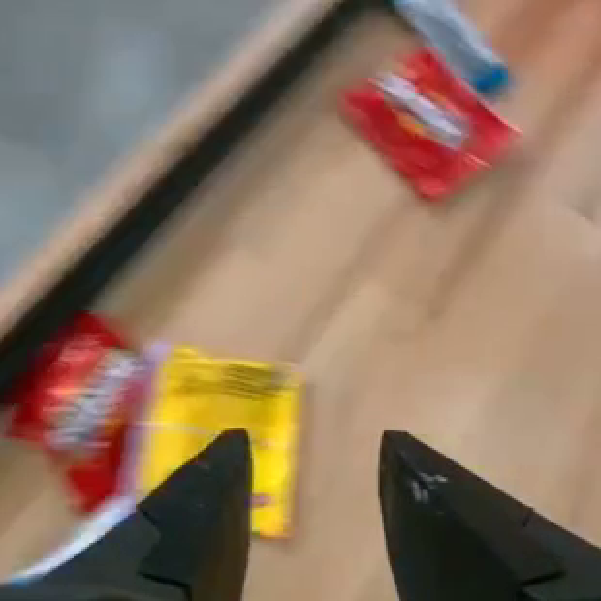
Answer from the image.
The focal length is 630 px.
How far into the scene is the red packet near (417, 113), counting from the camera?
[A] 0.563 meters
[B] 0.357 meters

B

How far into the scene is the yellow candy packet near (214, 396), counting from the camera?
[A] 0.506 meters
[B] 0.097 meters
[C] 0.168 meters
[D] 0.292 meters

D

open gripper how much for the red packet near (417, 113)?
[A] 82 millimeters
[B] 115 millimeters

A

